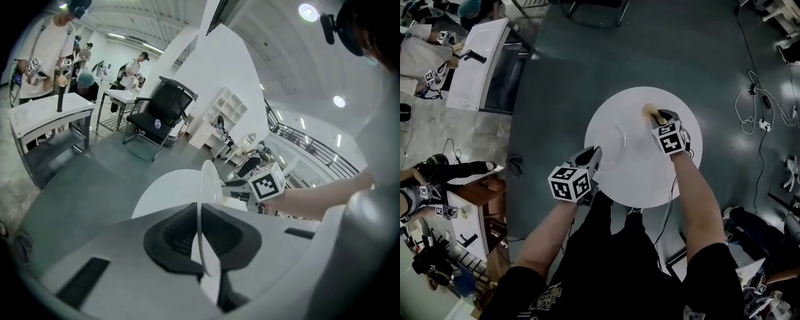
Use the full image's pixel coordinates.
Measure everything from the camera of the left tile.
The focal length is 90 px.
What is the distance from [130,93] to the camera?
51.04 inches

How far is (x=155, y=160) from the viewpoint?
1267 mm

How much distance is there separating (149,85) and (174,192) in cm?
202.8

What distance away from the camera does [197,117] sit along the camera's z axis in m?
2.71

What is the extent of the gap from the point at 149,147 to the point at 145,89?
3.806 ft

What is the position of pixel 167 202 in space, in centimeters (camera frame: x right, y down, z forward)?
(-7.8, 11.2, 21.6)

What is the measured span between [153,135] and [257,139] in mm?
3834

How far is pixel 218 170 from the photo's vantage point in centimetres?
238.9

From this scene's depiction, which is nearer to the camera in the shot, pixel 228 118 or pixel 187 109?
pixel 187 109

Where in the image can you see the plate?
[207, 181]

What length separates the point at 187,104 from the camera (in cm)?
121.2

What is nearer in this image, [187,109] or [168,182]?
[168,182]

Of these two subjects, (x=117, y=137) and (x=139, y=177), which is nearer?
(x=139, y=177)

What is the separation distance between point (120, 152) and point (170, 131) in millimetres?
689

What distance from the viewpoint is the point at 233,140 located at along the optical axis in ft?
10.70

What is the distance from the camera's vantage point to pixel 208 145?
3.36 meters

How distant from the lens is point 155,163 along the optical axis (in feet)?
4.00

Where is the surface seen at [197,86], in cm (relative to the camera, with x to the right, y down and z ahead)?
(-3.8, -198.3, 224.3)
